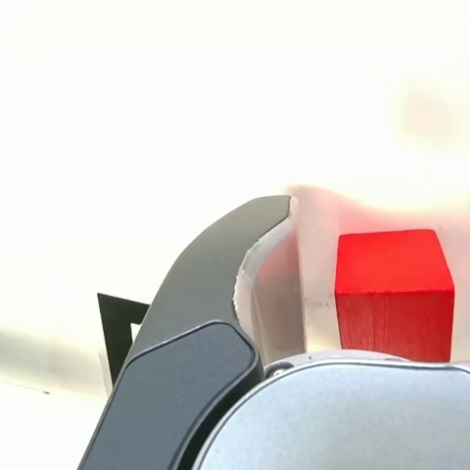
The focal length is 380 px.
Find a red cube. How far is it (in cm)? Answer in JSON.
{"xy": [393, 293], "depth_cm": 12.1}
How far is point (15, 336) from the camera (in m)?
0.24
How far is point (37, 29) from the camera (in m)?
0.14
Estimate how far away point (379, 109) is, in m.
0.14
